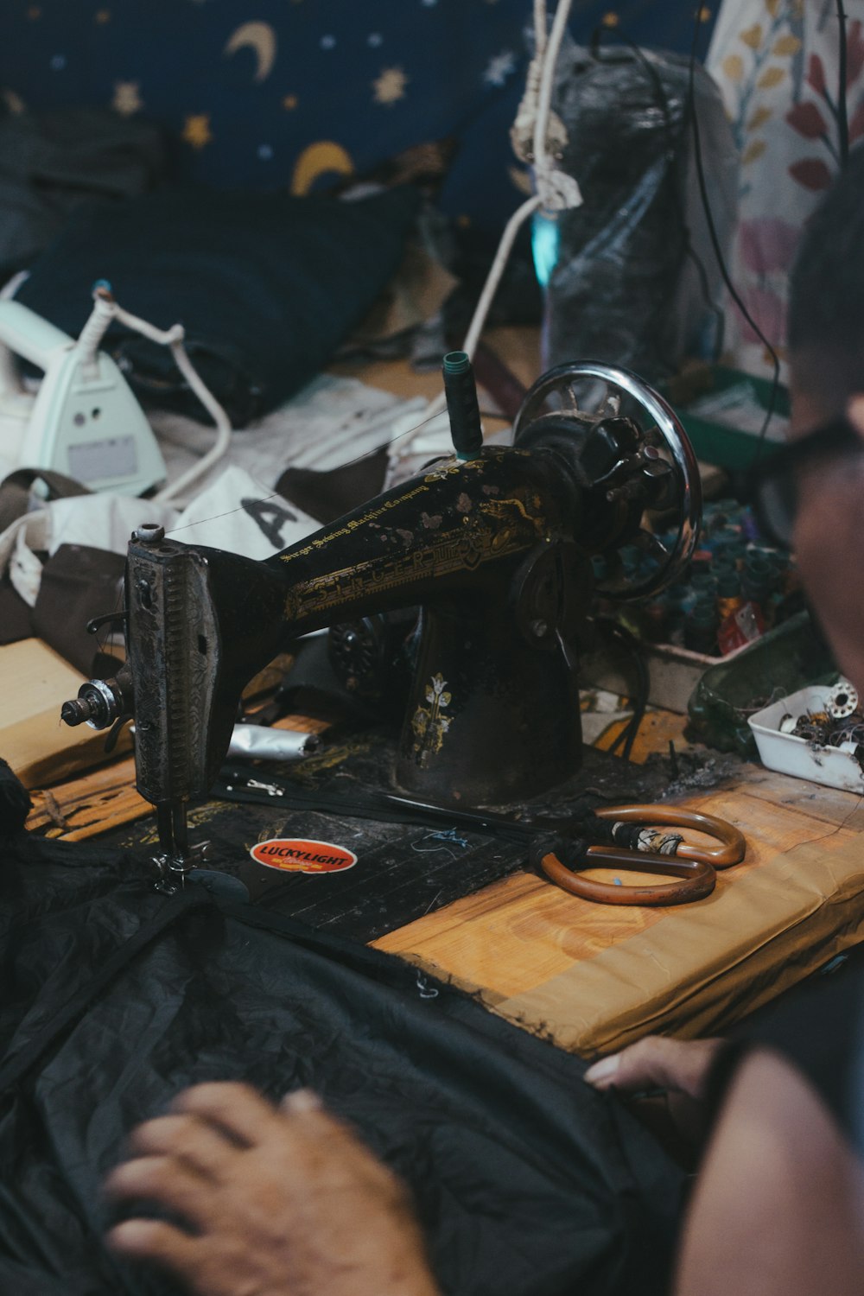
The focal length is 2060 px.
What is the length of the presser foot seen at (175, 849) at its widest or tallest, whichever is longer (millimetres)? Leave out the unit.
41
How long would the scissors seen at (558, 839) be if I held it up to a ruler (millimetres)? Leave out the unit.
249
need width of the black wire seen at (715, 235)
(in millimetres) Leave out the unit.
4
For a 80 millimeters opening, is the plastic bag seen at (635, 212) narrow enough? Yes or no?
no
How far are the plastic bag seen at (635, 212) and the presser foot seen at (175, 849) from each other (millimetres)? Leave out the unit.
688
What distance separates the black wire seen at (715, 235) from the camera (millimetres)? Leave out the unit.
1463
